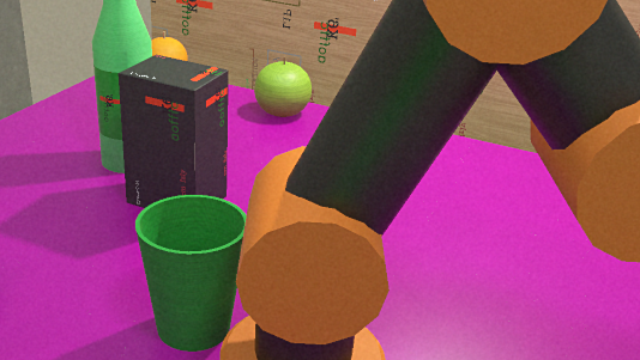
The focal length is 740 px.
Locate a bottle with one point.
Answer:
[116, 48]

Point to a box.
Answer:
[174, 129]

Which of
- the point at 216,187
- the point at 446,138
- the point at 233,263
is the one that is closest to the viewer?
the point at 446,138

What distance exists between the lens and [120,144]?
0.777 m

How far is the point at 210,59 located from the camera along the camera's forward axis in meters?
1.151

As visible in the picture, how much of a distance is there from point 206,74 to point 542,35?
39.1cm

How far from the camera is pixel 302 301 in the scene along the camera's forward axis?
0.432m

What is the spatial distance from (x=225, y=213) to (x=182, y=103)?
0.472 feet

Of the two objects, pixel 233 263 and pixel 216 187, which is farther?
pixel 216 187

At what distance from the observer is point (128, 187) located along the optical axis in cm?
72.8

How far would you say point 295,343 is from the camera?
465 mm

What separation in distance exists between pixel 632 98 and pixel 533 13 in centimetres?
7.4

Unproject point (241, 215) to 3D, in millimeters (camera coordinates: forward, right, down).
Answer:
(548, -59, 27)

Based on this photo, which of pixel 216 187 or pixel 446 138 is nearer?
pixel 446 138

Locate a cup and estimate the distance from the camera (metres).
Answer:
(192, 278), 0.510 metres

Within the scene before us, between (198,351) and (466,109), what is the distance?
284 mm

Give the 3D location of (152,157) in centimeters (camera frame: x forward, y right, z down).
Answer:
(69.9, -16.0, -2.2)

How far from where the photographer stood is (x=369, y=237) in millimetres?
418

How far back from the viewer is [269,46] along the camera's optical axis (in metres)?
1.102

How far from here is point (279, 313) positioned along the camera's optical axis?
1.430 ft
